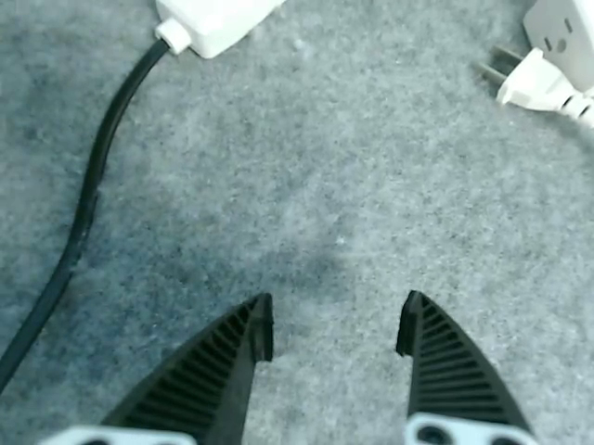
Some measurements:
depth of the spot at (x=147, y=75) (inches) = 6
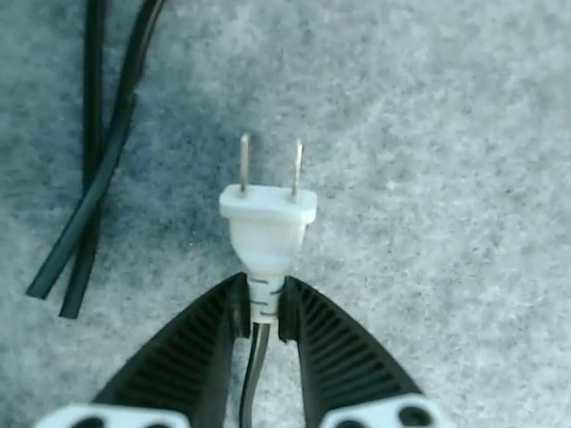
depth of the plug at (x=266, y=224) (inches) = 4
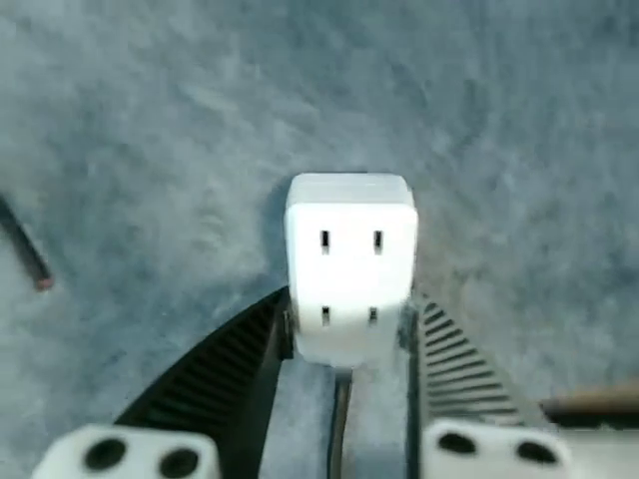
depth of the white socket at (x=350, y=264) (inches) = 5
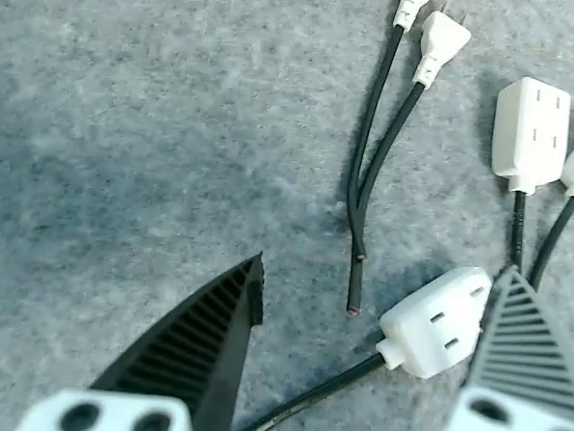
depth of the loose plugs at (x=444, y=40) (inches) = 9
